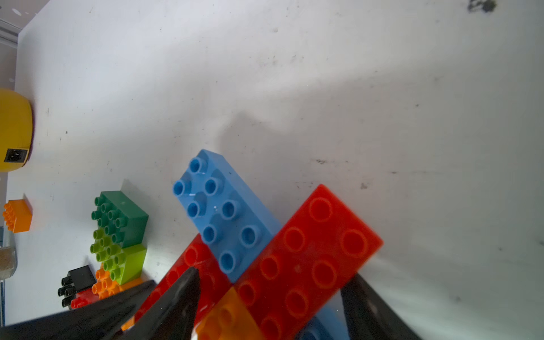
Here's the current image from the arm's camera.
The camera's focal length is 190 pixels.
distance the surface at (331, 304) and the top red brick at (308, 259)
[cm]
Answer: 6.0 centimeters
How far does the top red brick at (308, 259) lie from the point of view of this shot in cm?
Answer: 8.1 centimeters
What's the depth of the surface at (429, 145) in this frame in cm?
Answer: 10.1 centimeters
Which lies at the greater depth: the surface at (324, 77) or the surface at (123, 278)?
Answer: The surface at (123, 278)
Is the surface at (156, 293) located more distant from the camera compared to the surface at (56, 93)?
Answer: Nope
